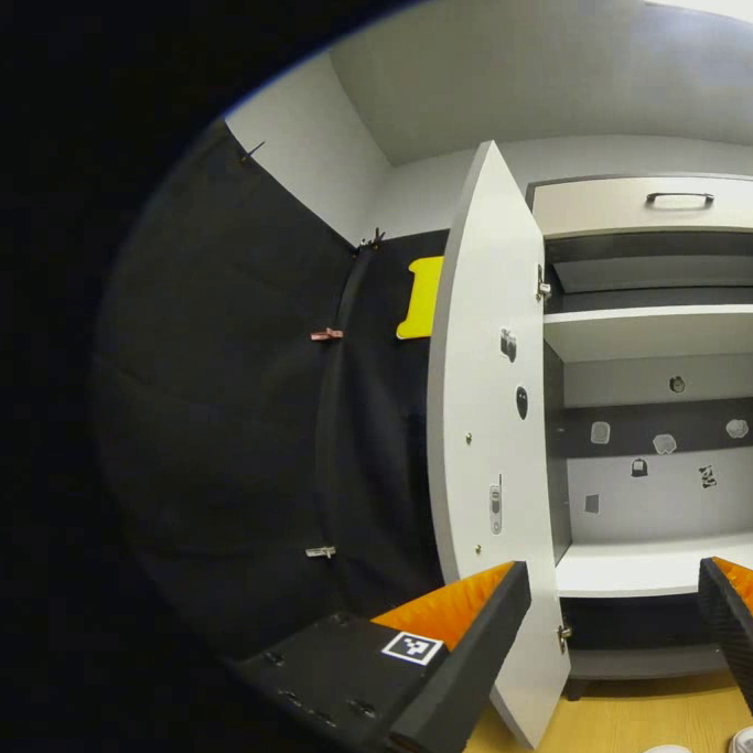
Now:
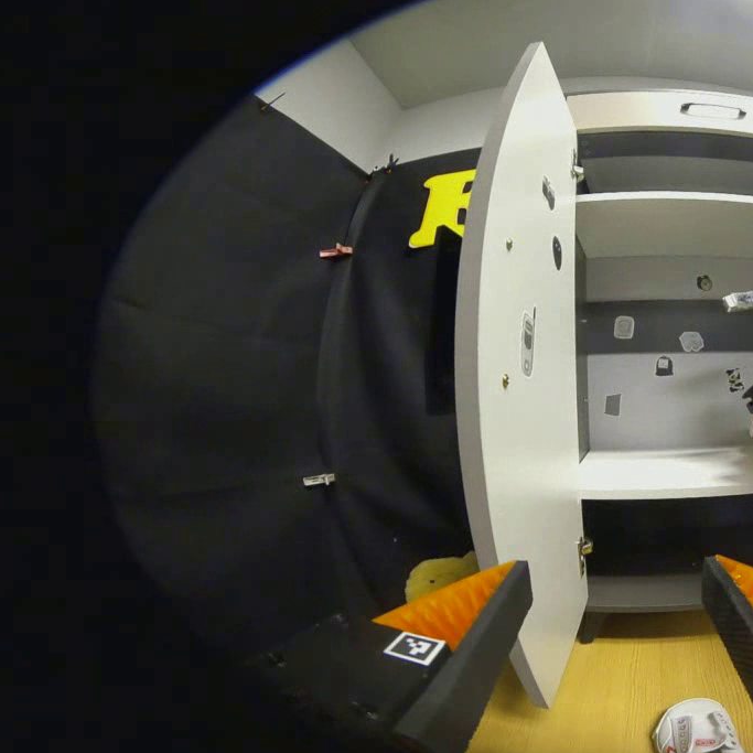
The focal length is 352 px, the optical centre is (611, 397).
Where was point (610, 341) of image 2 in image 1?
[587, 446]
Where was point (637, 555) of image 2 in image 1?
[617, 637]
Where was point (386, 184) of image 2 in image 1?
[373, 262]
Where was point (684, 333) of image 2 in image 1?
[657, 436]
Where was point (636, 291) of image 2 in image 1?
[611, 396]
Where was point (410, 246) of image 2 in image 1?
[398, 336]
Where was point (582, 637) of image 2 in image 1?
[568, 695]
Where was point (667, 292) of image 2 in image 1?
[641, 396]
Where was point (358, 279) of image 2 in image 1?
[350, 364]
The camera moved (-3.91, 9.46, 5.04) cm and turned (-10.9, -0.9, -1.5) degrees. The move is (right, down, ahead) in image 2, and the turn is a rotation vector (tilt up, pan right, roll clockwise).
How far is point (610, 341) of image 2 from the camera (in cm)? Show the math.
In image 1: (587, 446)
Lens distortion: too large to triangulate
Depth by eye ~ 69.7 cm
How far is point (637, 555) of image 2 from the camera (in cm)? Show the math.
In image 1: (617, 637)
Lens distortion: too large to triangulate
Depth by eye ~ 56.4 cm
